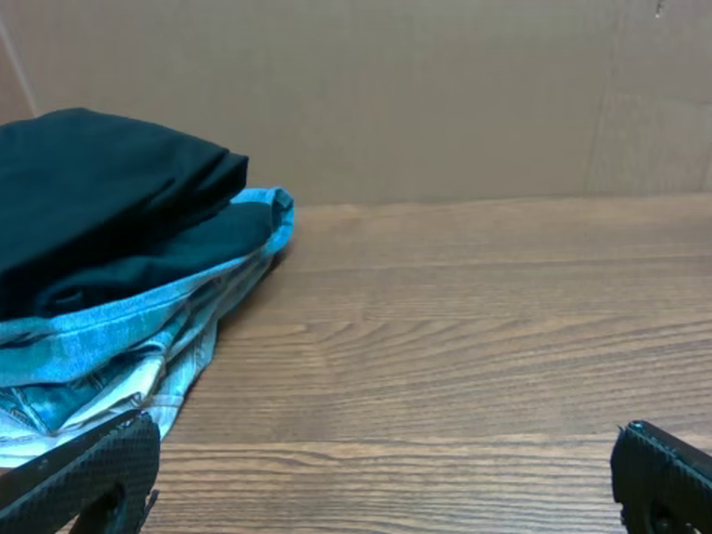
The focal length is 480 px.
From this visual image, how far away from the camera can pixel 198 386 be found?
357 mm

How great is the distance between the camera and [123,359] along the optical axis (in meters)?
0.31

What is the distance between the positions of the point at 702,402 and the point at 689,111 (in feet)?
1.31

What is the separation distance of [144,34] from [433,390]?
1.622ft

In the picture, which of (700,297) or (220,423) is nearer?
(220,423)

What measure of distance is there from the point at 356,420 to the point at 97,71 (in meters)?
0.51

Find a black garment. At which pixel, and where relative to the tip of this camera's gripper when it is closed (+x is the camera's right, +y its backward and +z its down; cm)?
[48, 187], offset (-19.8, -21.9, -8.4)

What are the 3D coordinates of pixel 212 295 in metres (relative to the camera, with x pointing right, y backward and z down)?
(-0.107, -0.371, 0.022)

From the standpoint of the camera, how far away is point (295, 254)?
1.707ft

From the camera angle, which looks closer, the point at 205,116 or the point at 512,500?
the point at 512,500

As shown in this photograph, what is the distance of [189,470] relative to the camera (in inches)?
11.58

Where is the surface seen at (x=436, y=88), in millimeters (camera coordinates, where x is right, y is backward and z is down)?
(93, -547, -205)

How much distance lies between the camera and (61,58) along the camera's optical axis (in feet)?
1.86

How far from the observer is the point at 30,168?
32.4 centimetres

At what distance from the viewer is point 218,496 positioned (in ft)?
0.91

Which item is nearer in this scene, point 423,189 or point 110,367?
point 110,367

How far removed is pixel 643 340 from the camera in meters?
0.35

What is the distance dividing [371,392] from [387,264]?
0.18 m
